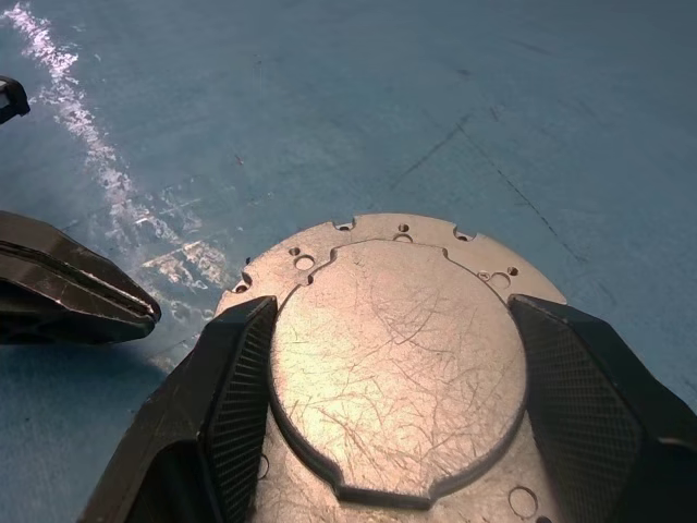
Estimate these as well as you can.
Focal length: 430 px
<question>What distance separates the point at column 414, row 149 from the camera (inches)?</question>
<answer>8.3 inches</answer>
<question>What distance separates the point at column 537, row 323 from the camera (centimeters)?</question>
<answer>9.3 centimeters</answer>
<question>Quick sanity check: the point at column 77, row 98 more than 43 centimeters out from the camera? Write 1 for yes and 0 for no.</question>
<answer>0</answer>
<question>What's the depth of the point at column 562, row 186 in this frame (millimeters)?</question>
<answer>201 millimeters</answer>
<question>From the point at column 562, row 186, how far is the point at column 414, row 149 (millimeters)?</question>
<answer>71 millimeters</answer>
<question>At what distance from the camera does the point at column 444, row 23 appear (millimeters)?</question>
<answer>290 millimeters</answer>
